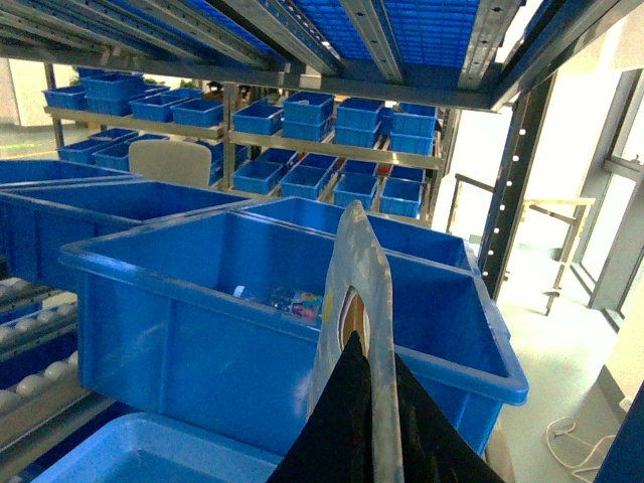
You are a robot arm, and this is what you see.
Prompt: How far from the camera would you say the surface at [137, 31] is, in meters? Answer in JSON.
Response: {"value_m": 0.727}

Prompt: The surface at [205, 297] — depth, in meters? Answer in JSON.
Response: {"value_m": 0.375}

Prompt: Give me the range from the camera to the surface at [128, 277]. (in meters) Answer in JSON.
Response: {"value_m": 0.392}

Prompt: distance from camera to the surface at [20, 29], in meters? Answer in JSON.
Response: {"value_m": 0.871}

